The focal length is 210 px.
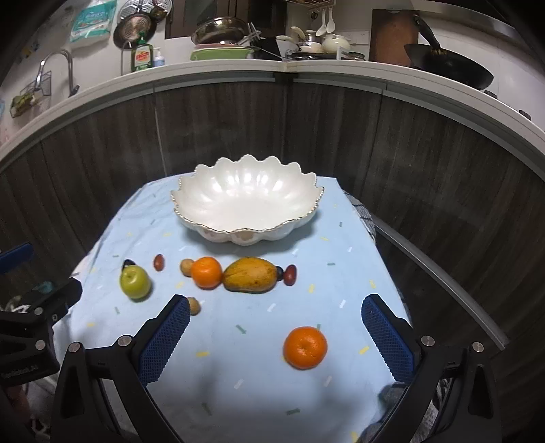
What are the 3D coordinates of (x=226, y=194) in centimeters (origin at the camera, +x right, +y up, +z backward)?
(-11.5, 9.3, -47.0)

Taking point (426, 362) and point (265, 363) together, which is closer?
point (426, 362)

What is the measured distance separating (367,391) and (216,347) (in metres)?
0.186

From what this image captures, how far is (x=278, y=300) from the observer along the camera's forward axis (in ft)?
0.903

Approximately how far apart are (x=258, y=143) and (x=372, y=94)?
44.3cm

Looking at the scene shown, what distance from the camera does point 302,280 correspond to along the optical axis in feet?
0.987

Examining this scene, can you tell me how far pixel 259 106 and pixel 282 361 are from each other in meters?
0.715

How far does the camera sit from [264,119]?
66.2 centimetres

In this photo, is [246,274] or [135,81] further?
[135,81]

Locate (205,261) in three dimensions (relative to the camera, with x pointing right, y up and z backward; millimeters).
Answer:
(-98, -39, -280)

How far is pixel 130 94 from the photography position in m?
0.380

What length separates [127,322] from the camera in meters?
0.221

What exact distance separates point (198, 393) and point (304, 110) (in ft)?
2.430

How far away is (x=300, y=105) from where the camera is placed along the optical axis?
1.984 feet

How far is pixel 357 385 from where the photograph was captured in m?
0.178

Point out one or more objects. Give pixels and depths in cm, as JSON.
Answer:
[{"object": "light blue tablecloth", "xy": [238, 375], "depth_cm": 19.2}, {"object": "green apple", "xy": [135, 282], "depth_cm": 23.8}, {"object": "kitchen counter", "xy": [238, 66], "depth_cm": 48.1}, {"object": "empty white scalloped bowl", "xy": [247, 199], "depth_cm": 46.0}, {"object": "mango", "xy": [250, 274], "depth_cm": 27.1}]

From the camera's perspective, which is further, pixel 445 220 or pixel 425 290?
pixel 425 290

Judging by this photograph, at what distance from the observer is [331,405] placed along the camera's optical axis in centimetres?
16.3
